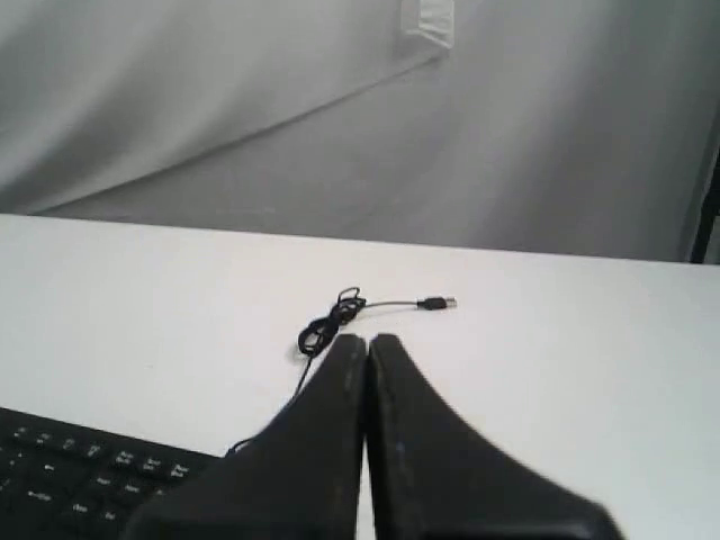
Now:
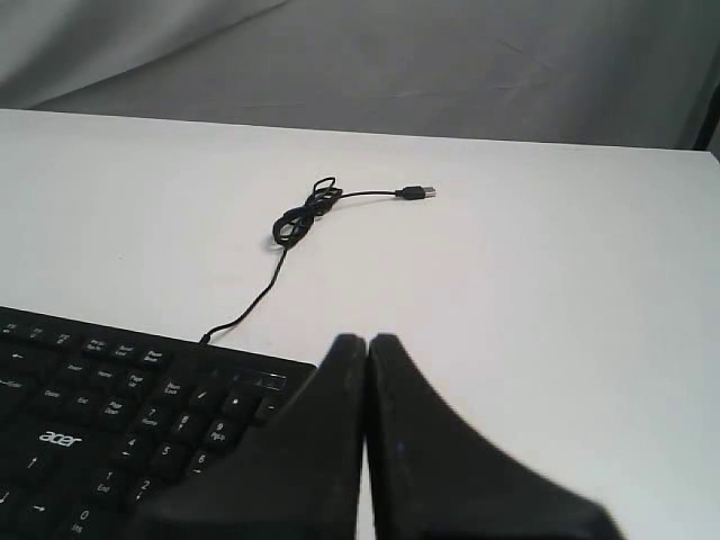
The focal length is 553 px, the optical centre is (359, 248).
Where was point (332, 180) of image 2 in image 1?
[356, 290]
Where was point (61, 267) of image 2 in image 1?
[94, 375]
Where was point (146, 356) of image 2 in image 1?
[173, 470]
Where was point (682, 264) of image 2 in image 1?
[707, 382]
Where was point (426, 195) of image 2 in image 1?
[448, 305]
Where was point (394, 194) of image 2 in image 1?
[416, 304]
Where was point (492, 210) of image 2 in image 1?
[513, 322]
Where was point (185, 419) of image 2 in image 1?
out of view
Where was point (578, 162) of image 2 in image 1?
[596, 274]
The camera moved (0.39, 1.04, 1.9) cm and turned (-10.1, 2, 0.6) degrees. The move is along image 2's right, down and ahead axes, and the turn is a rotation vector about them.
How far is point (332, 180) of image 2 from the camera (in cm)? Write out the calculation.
Same point in image 1: (356, 290)
Lens distortion: small
With the camera's turn undone = (356, 290) rotated by (10.1, -2, -0.6) degrees = (337, 192)
Parallax in y = 192 − 180 = 12 px
Pixels from centre = 192 − 248 = -56 px
Depth = (focal length × move down − pixels from centre × move ahead) ÷ parallax = (553 × 1.04 − (-56) × 1.9) ÷ 12 = (575.12 − (-106.4)) ÷ 12 = 681.52 ÷ 12 = 56.8 cm
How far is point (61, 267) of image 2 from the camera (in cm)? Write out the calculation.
Same point in image 1: (94, 375)
Lens distortion: small
With the camera's turn undone = (94, 375) rotated by (10.1, -2, -0.6) degrees = (78, 279)
Parallax in x = 78 − 61 = 17 px
Pixels from centre = 78 − 359 = -281 px
Depth = (focal length × move right − pixels from centre × move ahead) ÷ parallax = (553 × 0.39 − (-281) × 1.9) ÷ 17 = (215.67 − (-533.9)) ÷ 17 = 749.57 ÷ 17 = 44.1 cm
